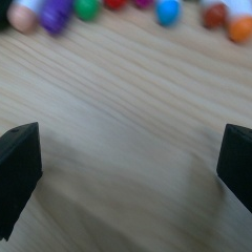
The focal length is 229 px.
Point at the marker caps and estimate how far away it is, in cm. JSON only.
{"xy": [58, 11], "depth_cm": 13.5}
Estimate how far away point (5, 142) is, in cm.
7.4
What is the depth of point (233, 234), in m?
0.092
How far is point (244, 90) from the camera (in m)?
0.126
